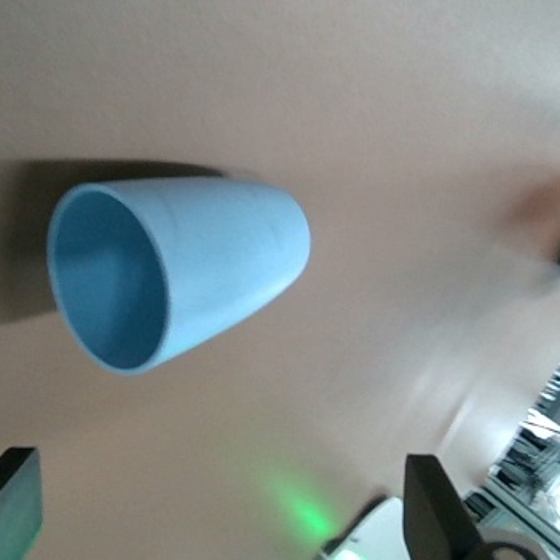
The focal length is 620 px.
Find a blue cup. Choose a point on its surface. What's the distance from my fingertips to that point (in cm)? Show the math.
Where the fingertips would meet: pixel (223, 487), depth ≈ 16.4 cm
Blue cup: pixel (205, 275), depth ≈ 24.0 cm
Forward = object depth − fingertip depth = 24.0 − 16.4 = 7.6 cm
Right of the fingertips ≈ -1.2 cm
Down from the fingertips ≈ -5.4 cm
Total distance = √(forward² + right² + down²) = √(7.6² + (-1.2)² + (-5.4)²) = 9.4 cm
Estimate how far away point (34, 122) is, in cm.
23.1
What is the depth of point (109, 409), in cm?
34.7
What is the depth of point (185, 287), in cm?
23.2
